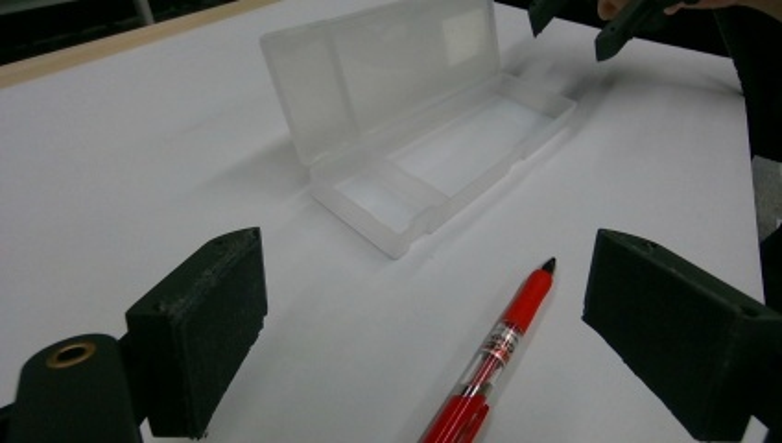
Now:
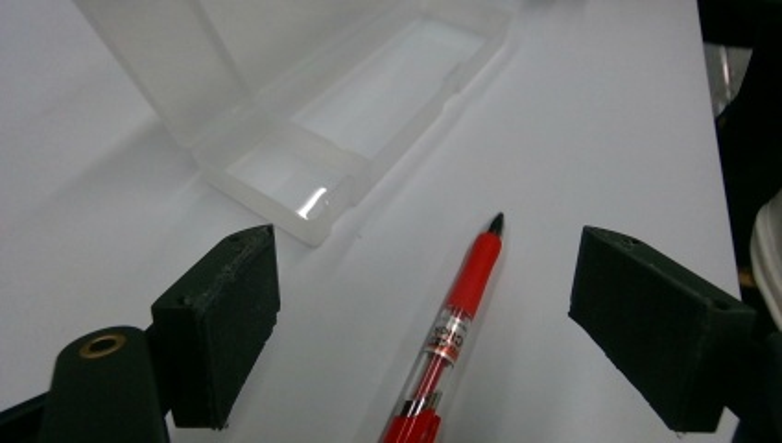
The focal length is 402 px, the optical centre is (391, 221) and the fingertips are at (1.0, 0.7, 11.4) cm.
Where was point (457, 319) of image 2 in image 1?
[511, 331]
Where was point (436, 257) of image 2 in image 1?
[495, 283]
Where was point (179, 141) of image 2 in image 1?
[301, 159]
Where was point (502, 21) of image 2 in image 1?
[567, 106]
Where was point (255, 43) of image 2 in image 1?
[369, 94]
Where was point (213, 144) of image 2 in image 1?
[324, 166]
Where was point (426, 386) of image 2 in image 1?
[481, 377]
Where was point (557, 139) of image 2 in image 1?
[608, 206]
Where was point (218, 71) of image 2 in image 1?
[340, 110]
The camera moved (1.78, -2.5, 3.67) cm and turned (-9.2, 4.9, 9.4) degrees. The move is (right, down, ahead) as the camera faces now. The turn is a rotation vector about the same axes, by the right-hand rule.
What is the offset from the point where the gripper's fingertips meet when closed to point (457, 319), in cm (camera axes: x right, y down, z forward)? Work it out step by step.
Match in image 1: (511, 331)
Lens distortion: small
Corrected for the turn = (511, 331) rotated by (9.2, -4.9, -9.4) degrees = (482, 245)
Parallax in y = 245 - 319 = -74 px
Pixels from centre = 245 - 221 = 24 px
Depth = (focal length * move down - pixels from centre * move ahead) / parallax = (402 * (-2.5) - 24 * 3.67) / (-74) = (-1005 - 88.08) / (-74) = -1093.08 / (-74) = 14.8 cm
Right of the camera = (x - centre x) * depth / focal length = (457 - 391) * 14.8 / 402 = 2.4 cm
Down from the camera = (y - centre y) * depth / focal length = (319 - 221) * 14.8 / 402 = 3.6 cm
Offset = (right, down, depth) - fingertips = (2.4, 3.6, 14.8) - (1.0, 0.7, 11.4) = (1.4, 2.9, 3.4) cm
Between the fingers? no
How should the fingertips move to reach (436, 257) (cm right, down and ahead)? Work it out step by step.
Match in image 1: (495, 283)
Lens distortion: small
Corrected for the turn = (495, 283) rotated by (9.2, -4.9, -9.4) degrees = (462, 203)
Parallax in y = 203 - 257 = -54 px
Pixels from centre = 203 - 221 = -18 px
Depth = (focal length * move down - pixels from centre * move ahead) / parallax = (402 * (-2.5) - (-18) * 3.67) / (-54) = (-1005 - (-66.06)) / (-54) = -938.94 / (-54) = 17.4 cm
Right of the camera = (x - centre x) * depth / focal length = (436 - 391) * 17.4 / 402 = 1.9 cm
Down from the camera = (y - centre y) * depth / focal length = (257 - 221) * 17.4 / 402 = 1.6 cm
Offset = (right, down, depth) - fingertips = (1.9, 1.6, 17.4) - (1.0, 0.7, 11.4) = (0.9, 0.9, 6.0) cm
Between the fingers? no
